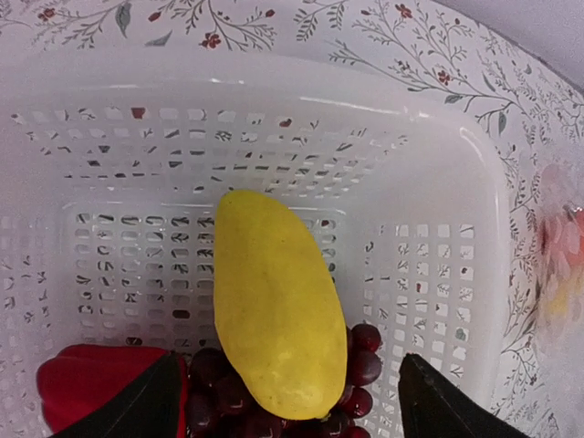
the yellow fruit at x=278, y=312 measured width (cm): 5.7
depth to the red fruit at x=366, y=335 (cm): 16.9
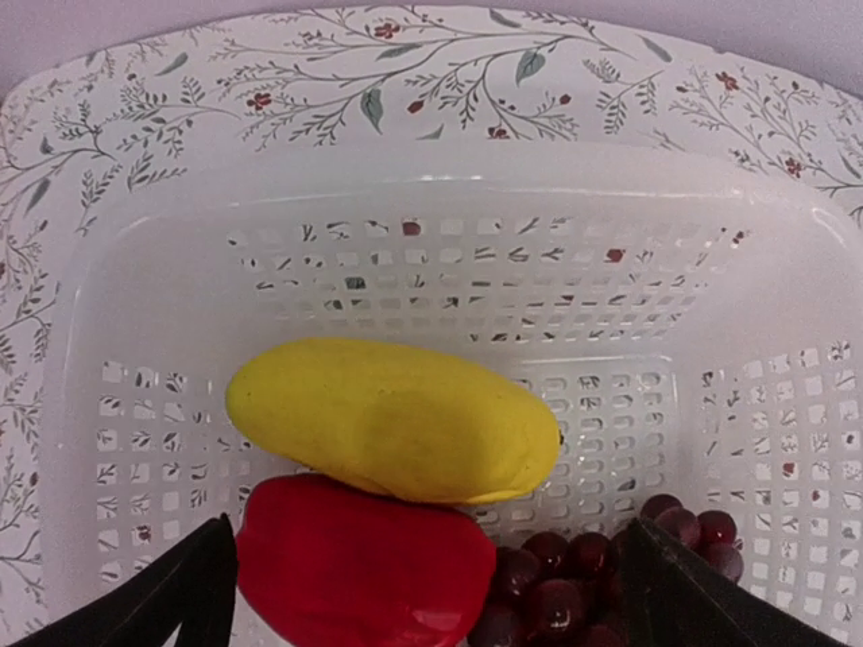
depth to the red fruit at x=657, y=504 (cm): 16.9
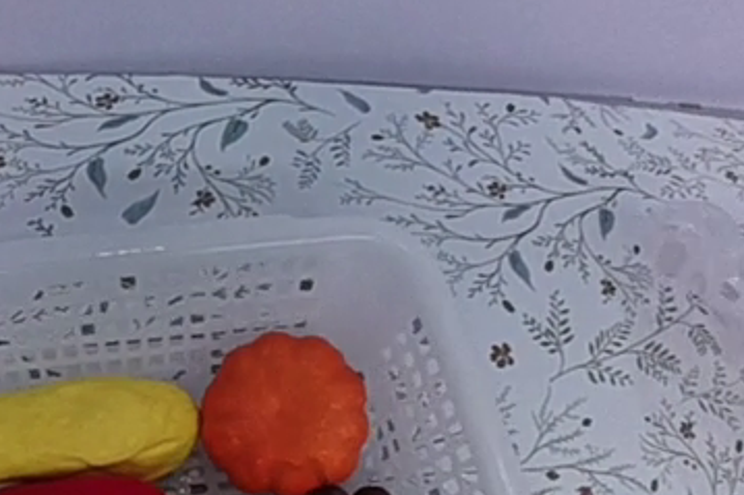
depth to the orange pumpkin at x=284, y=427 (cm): 30.2
